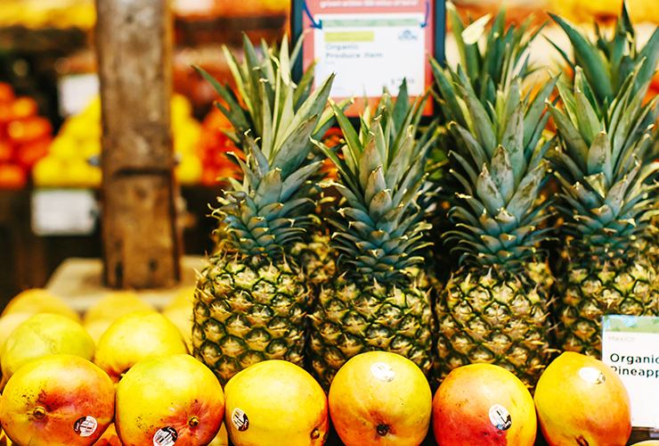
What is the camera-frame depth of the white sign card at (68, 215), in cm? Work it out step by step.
Edges: (30, 211), (98, 211)
True size across the view ≈ 12.4 cm
Apparent size = 98 − 30 = 68 px
Focal length ≈ 810 px
Distance = focal length × true size / apparent size = 810 × 12.4 / 68 = 147.7 cm
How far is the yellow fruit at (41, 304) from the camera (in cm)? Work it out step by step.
Edges: (2, 312), (80, 319)
True size across the view ≈ 9.3 cm
Apparent size = √((80 − 2)² + (319 − 312)²) = 78 px
Distance = focal length × true size / apparent size = 810 × 9.3 / 78 = 96.6 cm
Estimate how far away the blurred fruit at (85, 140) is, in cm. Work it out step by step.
Edges: (32, 171), (201, 164)
True size across the view ≈ 35.7 cm
Apparent size = √((201 − 32)² + (171 − 164)²) = 169 px
Distance = focal length × true size / apparent size = 810 × 35.7 / 169 = 171.1 cm
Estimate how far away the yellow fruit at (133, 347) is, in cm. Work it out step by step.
Edges: (94, 363), (178, 328)
True size across the view ≈ 9.0 cm
Apparent size = √((178 − 94)² + (363 − 328)²) = 91 px
Distance = focal length × true size / apparent size = 810 × 9.0 / 91 = 80.1 cm
